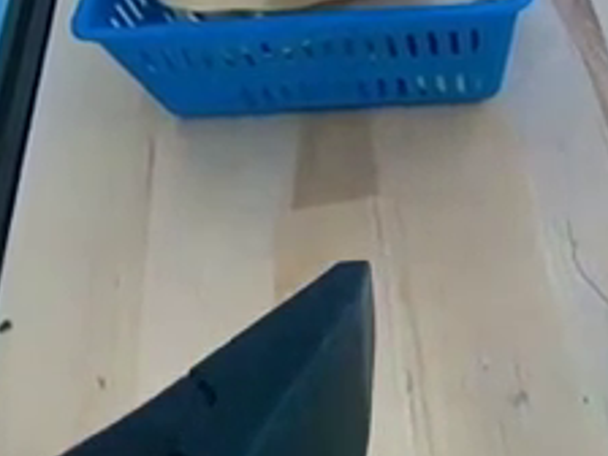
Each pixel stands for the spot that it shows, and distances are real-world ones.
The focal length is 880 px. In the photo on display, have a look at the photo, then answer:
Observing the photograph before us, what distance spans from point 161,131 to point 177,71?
3.8cm

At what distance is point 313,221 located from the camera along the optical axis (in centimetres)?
30.9

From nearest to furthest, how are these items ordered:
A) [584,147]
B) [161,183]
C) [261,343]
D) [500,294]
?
[261,343], [500,294], [584,147], [161,183]

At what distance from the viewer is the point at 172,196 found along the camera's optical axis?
1.082ft

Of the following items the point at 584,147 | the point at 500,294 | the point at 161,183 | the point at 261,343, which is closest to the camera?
the point at 261,343

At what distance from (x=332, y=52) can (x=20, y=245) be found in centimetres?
13.0

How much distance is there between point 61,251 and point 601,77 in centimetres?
20.4

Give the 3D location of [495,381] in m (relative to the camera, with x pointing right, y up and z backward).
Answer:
(0.057, -0.045, -0.261)

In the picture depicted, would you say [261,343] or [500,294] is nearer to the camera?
[261,343]

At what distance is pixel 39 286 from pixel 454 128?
0.153 meters

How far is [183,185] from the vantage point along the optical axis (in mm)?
331

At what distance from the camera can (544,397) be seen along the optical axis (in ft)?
0.836

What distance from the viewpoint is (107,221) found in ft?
1.083

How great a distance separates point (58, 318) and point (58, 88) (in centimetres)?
10.9

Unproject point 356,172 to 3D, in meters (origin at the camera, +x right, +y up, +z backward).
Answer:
(0.020, 0.020, -0.317)

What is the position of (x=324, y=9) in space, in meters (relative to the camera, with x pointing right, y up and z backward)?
(0.008, 0.081, -0.324)

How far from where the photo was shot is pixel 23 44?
397 mm

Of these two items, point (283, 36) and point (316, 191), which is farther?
point (316, 191)

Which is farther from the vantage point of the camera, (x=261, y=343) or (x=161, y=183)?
(x=161, y=183)

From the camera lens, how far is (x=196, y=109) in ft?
1.115

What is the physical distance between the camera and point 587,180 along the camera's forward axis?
292 mm

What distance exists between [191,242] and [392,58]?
3.69 inches

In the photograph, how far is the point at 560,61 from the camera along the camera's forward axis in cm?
32.4
